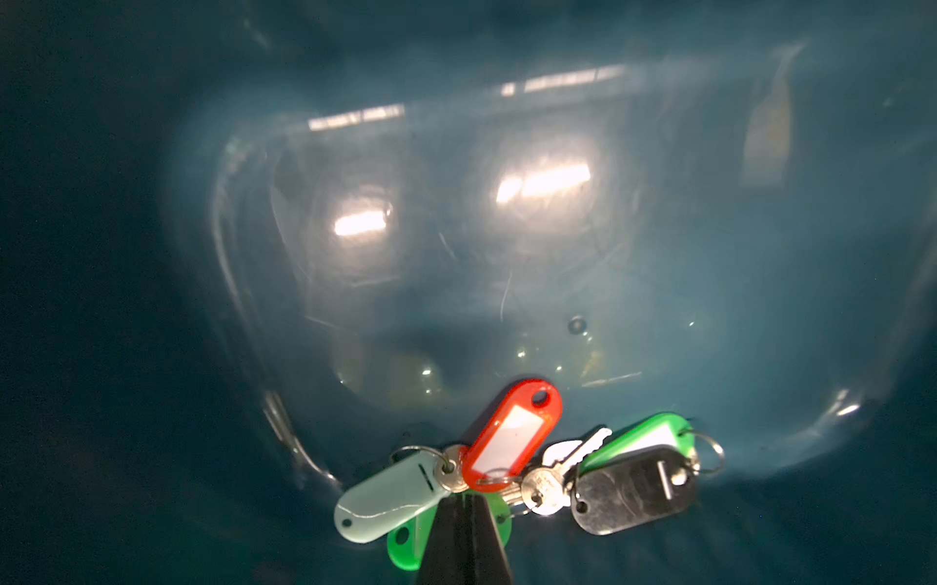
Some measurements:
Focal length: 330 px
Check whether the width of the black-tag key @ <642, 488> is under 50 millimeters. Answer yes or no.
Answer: yes
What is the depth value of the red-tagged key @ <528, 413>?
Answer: 118 millimeters
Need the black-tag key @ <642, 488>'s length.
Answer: 48 millimeters
